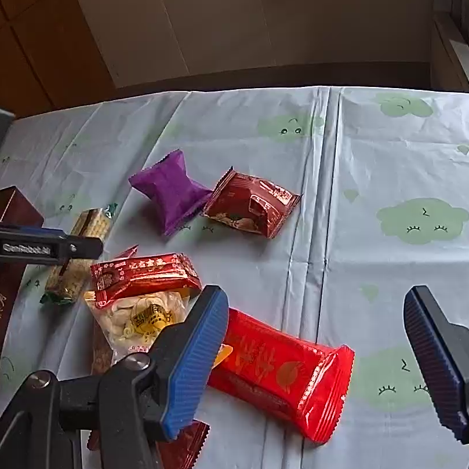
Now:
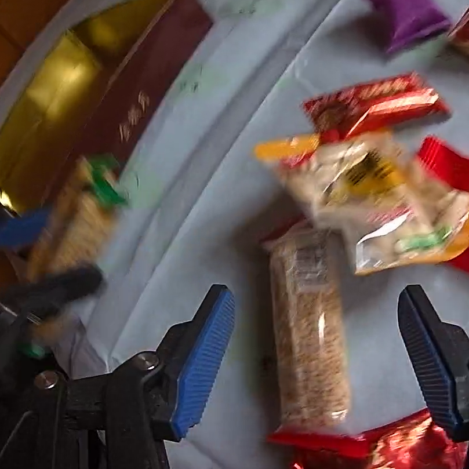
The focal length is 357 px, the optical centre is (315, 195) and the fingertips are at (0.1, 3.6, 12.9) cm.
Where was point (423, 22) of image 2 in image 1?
[187, 203]
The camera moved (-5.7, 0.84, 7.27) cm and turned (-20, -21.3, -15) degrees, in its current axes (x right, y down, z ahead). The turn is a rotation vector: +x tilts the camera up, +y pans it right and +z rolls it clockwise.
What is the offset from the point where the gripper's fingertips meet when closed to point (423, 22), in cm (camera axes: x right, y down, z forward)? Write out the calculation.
Match in image 1: (187, 203)
Lens distortion: too large to triangulate
Depth ≈ 21.2 cm
Right of the camera ≈ 7.3 cm
Down from the camera ≈ -11.6 cm
From the fingertips = (right, down, depth) - fingertips = (7.3, -11.6, 21.2) - (0.1, 3.6, 12.9) = (7.2, -15.2, 8.3) cm
Between the fingers? no
